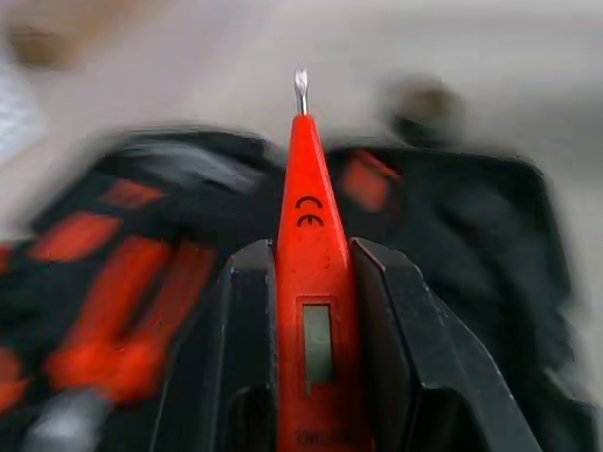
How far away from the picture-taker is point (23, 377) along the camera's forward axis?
0.628ft

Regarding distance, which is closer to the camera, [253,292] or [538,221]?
[253,292]

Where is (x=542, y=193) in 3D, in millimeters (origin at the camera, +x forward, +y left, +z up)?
(254, -128, 17)

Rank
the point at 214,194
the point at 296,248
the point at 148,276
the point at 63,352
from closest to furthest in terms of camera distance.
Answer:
the point at 296,248
the point at 63,352
the point at 148,276
the point at 214,194

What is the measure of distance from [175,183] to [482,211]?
18.3 centimetres

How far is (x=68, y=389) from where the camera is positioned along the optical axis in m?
0.187

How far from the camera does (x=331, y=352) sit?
7.7cm

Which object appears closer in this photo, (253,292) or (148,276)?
(253,292)

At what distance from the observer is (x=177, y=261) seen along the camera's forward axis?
24.6cm

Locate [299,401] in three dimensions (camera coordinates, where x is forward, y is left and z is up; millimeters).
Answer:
(73, 0, -28)

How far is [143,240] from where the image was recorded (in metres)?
0.252

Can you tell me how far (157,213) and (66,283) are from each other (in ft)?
0.208

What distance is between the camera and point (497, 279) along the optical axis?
0.721ft

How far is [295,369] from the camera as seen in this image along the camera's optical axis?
0.076 m

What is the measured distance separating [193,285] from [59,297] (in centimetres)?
6.8

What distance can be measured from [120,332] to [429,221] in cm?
16.5

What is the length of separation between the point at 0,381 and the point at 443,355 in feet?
0.666

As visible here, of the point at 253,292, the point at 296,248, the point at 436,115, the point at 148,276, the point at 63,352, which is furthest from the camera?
the point at 436,115

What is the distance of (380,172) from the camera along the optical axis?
0.288 m

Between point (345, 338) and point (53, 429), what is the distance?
6.04 inches

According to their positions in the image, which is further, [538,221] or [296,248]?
[538,221]

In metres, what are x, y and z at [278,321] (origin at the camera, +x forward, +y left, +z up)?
(0.080, 0.004, -0.017)

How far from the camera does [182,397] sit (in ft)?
0.191
